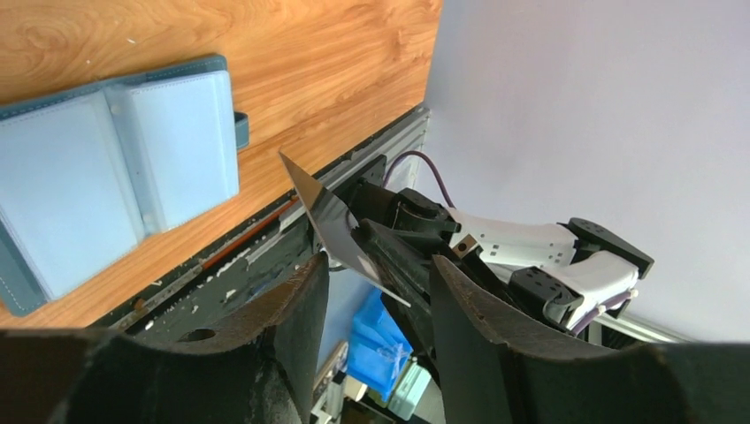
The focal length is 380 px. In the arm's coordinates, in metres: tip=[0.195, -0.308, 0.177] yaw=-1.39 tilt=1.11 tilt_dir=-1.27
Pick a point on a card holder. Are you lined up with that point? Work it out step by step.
Card holder: at (118, 147)
Spot straight below the gripper: (109, 150)
Error right in the picture ≈ 0.005 m
Error up in the picture ≈ -0.001 m
Picture right, in the arm's axes = (cos(yaw), sin(yaw)) = (cos(-1.39), sin(-1.39)) = (0.180, -0.984)
Picture up, in the arm's axes = (-sin(yaw), cos(yaw)) = (0.984, 0.180)
Move = error right × picture right + error up × picture up = 0.005 × (0.180, -0.984) + (-0.001) × (0.984, 0.180) = (0.000, -0.005) m
New position = tip + move = (0.195, -0.308) + (0.000, -0.005) = (0.195, -0.313) m
Distance to move = √(0.000² + (-0.005)²) = 0.005 m
Lined up (within 0.02 m)? 0.005 < 0.02, so yes
